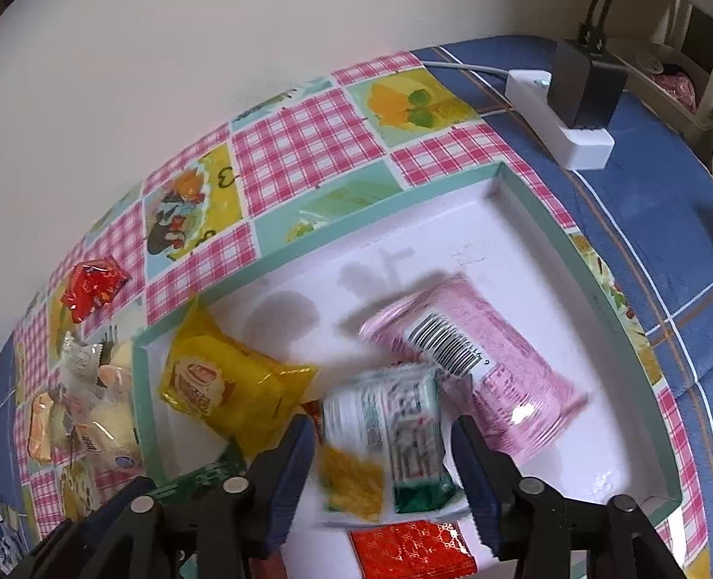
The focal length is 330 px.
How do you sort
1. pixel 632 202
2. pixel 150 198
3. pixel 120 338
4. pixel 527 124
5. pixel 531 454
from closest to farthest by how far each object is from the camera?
pixel 531 454 < pixel 632 202 < pixel 527 124 < pixel 120 338 < pixel 150 198

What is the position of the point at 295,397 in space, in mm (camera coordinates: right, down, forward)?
(-32, 55, 161)

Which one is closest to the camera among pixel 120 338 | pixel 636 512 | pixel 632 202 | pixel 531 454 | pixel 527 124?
pixel 636 512

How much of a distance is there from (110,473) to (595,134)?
49.8 cm

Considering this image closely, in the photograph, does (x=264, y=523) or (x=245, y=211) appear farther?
(x=245, y=211)

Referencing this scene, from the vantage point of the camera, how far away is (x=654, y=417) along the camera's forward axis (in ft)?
0.350

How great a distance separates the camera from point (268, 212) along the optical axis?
0.260 m

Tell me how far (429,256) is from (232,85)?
29.9cm

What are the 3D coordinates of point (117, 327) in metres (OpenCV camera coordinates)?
(-0.239, 0.029, 0.265)

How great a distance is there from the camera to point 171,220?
29.2cm

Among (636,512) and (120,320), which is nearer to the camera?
(636,512)

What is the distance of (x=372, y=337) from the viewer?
165mm

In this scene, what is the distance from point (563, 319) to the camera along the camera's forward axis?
0.533 feet

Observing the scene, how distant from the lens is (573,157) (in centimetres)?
19.8

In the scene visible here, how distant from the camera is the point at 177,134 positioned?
1.052 feet

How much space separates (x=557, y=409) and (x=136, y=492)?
220 mm

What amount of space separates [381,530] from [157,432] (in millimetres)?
168

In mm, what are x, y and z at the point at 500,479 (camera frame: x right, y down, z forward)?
(37, 48, 69)

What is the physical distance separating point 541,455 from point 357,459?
0.328 ft

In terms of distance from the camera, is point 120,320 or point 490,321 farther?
point 120,320

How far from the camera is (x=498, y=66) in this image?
286 mm

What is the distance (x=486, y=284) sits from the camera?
0.184 metres

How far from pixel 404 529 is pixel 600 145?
0.948 ft
